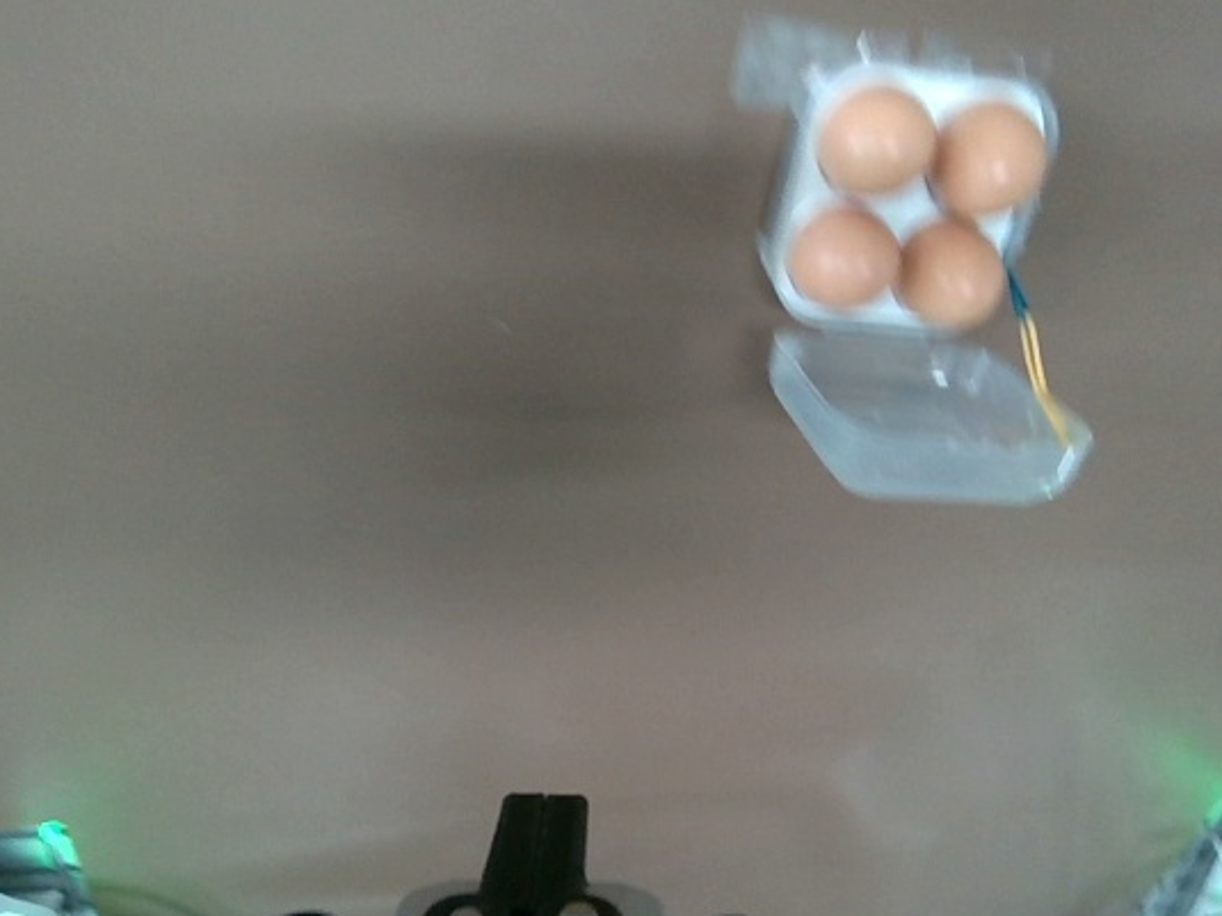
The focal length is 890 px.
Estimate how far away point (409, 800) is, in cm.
56.8
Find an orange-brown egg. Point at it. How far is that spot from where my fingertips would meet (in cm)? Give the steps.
Where the fingertips would meet: pixel (543, 847), depth ≈ 16.4 cm
Orange-brown egg: pixel (878, 138), depth ≈ 32.7 cm
Ahead = object depth − fingertip depth = 32.7 − 16.4 = 16.3 cm
Right of the fingertips ≈ 11.4 cm
Down from the fingertips ≈ -20.1 cm
Straight-line distance = √(ahead² + right² + down²) = √(16.3² + 11.4² + (-20.1)²) = 28.3 cm
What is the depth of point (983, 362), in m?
0.38
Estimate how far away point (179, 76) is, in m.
0.33
